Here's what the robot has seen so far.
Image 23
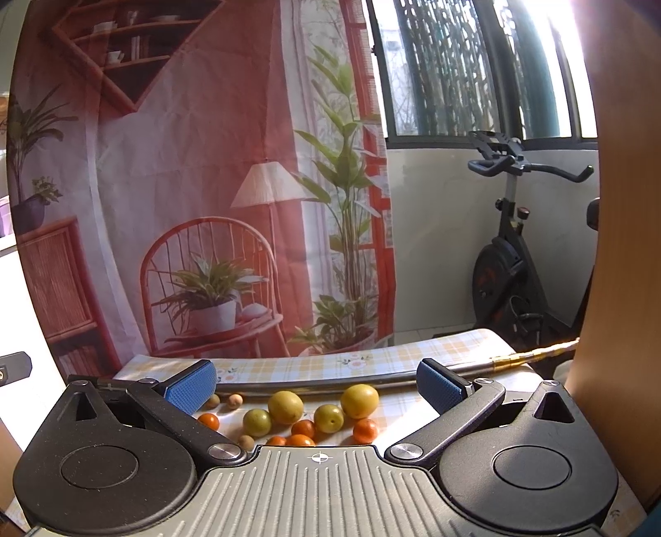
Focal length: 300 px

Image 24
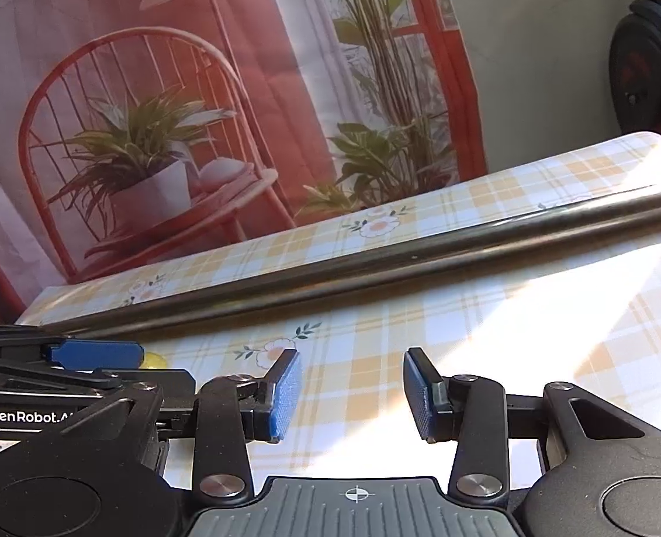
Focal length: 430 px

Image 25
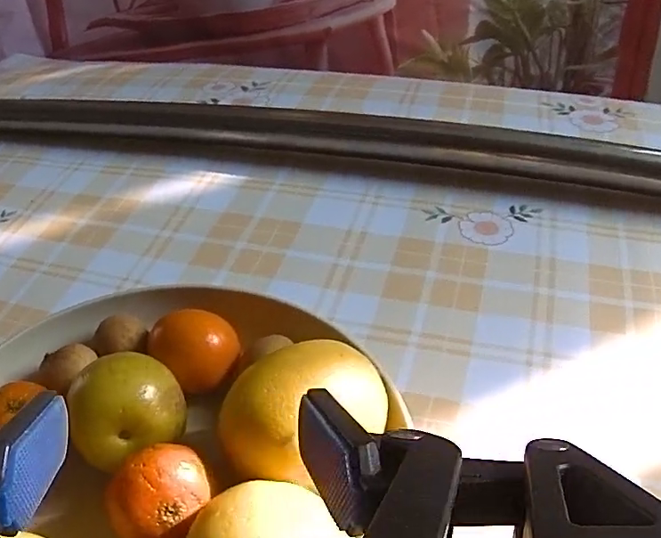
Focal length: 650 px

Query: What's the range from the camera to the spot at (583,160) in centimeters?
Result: 37.5 cm
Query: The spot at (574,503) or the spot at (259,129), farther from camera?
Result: the spot at (259,129)
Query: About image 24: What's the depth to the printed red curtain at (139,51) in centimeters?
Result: 58.9 cm
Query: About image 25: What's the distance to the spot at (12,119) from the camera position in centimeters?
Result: 47.1 cm
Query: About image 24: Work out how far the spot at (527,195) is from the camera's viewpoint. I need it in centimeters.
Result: 36.4 cm
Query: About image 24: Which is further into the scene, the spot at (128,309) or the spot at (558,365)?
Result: the spot at (128,309)
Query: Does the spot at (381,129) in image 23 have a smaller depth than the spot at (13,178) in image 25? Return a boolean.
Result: false
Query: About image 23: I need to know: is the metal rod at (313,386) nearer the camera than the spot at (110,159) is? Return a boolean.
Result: true
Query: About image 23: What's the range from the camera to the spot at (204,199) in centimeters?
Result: 76.8 cm
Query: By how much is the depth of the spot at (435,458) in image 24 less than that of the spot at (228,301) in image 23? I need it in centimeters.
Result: 67.6 cm
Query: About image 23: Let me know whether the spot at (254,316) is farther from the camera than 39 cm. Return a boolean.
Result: true
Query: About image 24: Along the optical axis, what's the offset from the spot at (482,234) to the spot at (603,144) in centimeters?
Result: 10.3 cm
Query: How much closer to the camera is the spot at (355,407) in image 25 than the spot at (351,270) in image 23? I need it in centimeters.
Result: 86.6 cm
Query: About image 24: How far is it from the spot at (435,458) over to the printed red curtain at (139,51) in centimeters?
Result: 68.9 cm
